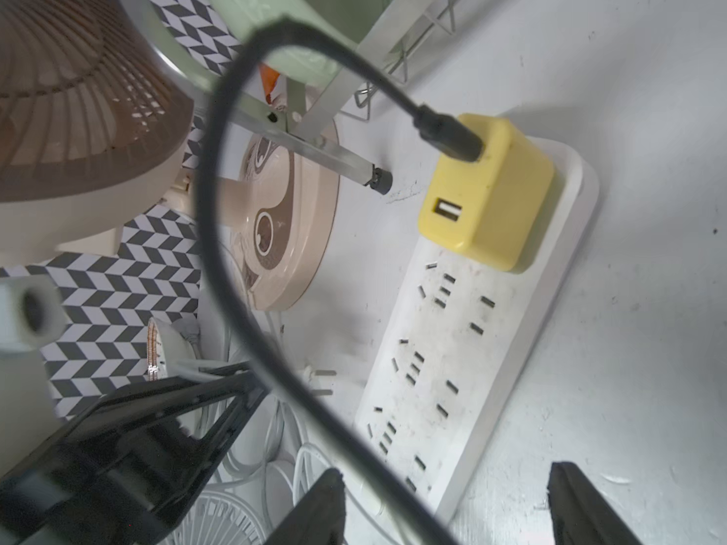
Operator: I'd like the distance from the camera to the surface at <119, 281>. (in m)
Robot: 0.585 metres
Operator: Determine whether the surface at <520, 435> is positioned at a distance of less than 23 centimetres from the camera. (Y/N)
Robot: Y
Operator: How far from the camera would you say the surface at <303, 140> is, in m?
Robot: 0.197 metres
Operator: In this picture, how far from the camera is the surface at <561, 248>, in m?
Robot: 0.121 metres
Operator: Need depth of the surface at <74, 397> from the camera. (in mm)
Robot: 537 millimetres
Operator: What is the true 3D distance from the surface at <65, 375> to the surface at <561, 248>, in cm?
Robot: 66.7 centimetres
